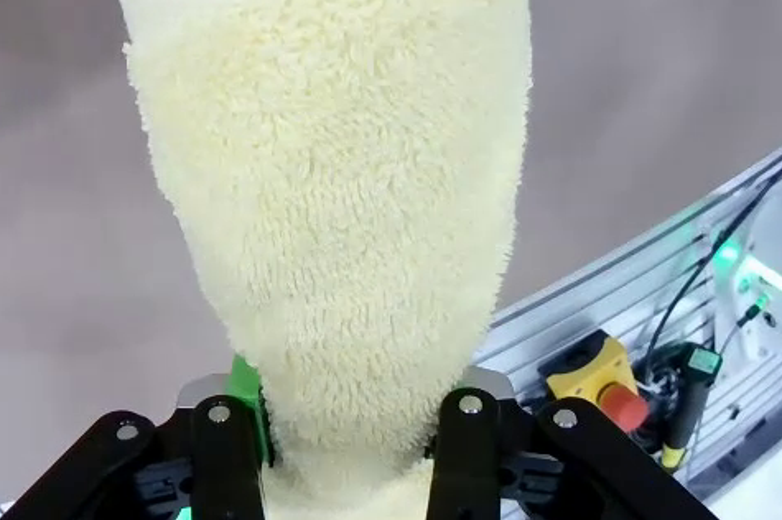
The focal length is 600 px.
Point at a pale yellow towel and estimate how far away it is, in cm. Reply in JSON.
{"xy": [330, 181], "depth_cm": 8.8}
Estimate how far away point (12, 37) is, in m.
0.27
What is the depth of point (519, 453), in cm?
9.6
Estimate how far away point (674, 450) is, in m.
0.58
